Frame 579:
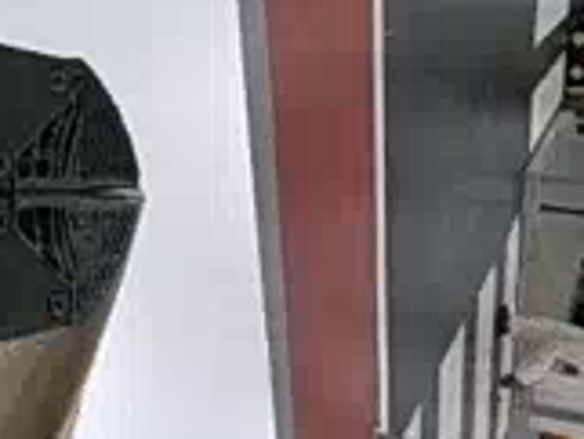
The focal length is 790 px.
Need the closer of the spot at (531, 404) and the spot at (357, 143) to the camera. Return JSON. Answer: {"result": "spot at (357, 143)"}
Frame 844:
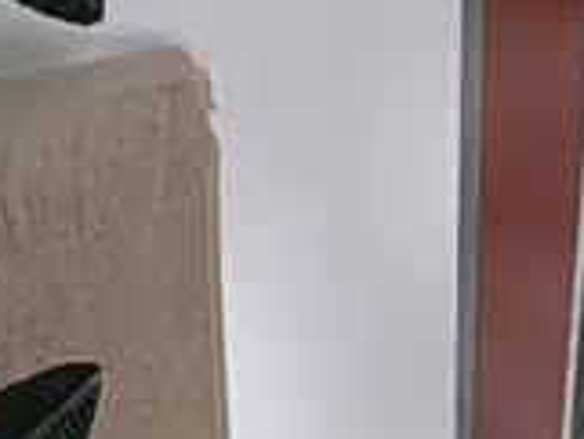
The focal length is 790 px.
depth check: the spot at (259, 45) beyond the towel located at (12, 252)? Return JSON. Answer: {"result": true}
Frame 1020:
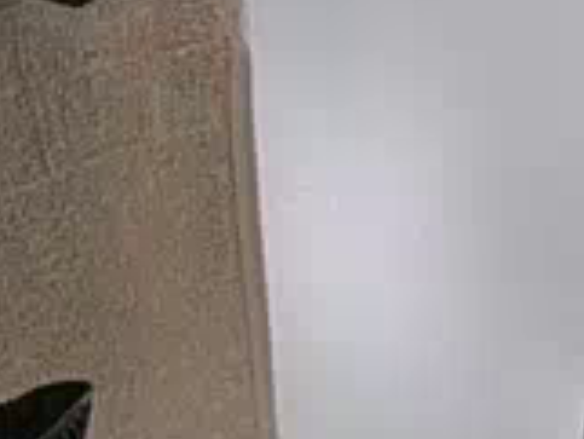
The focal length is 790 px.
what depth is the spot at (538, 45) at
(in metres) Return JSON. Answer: {"result_m": 0.35}
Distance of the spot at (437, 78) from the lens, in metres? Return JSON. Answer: {"result_m": 0.32}
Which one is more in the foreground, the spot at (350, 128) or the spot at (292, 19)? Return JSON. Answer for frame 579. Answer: {"result": "spot at (292, 19)"}
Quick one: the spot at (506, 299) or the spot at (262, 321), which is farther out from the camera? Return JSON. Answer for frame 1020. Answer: {"result": "spot at (506, 299)"}
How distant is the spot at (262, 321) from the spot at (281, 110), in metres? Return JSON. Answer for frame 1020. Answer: {"result_m": 0.08}
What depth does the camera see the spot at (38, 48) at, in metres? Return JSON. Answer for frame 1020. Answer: {"result_m": 0.21}
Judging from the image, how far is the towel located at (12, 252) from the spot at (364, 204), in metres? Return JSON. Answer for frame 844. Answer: {"result_m": 0.22}
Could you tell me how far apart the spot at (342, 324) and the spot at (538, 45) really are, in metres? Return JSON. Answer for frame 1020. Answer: {"result_m": 0.16}
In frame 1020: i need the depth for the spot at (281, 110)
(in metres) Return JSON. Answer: {"result_m": 0.29}
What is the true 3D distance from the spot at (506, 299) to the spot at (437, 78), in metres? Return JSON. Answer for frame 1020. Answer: {"result_m": 0.15}
